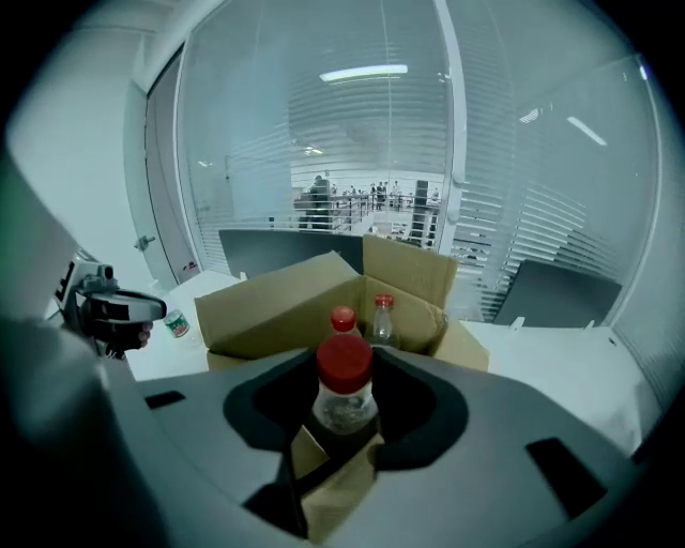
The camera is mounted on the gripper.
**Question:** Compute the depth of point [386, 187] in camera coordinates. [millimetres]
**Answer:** It's 421 millimetres away.

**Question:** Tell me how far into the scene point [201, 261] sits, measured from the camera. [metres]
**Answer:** Around 0.829 metres.

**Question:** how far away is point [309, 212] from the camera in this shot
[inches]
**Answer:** Estimated at 21.1 inches.

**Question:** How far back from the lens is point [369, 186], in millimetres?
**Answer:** I'd estimate 436 millimetres.

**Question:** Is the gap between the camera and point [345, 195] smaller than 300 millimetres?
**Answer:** no

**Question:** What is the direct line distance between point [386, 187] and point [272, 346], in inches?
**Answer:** 18.3 inches or so.

